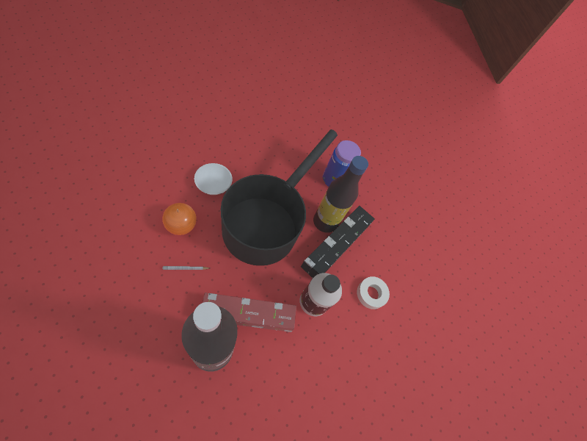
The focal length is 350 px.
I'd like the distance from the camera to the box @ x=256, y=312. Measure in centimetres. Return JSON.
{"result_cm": 65.8}

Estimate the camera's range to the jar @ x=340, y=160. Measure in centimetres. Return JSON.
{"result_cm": 76.7}

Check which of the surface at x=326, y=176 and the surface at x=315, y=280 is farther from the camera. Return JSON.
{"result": "surface at x=326, y=176"}

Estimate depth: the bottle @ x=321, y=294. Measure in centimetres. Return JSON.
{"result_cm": 62.3}

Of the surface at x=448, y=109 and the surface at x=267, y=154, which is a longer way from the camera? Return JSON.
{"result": "surface at x=448, y=109"}

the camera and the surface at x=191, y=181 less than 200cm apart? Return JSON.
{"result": true}

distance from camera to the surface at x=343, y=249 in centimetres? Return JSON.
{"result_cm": 74.5}

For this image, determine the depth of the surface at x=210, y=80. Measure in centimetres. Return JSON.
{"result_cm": 94.9}

